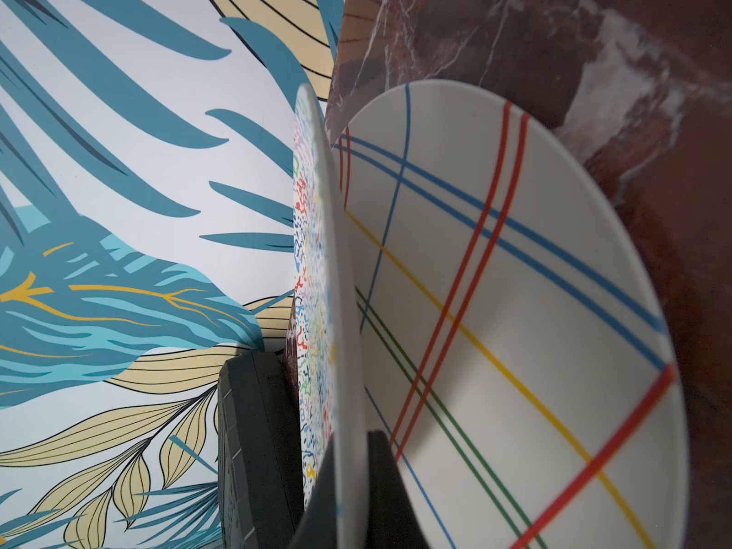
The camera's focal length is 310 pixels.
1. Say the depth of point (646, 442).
I'd estimate 82mm.
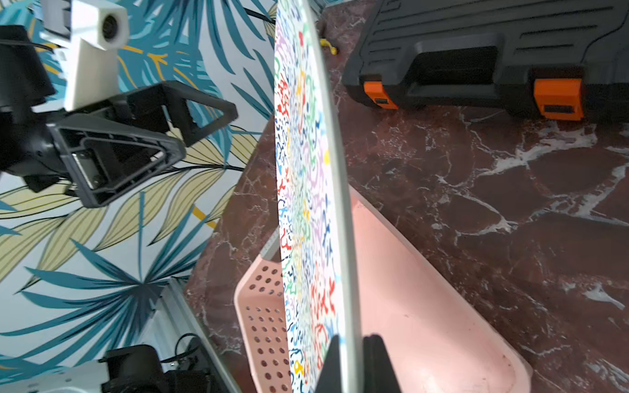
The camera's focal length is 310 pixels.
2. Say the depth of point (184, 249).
I'd estimate 790mm.
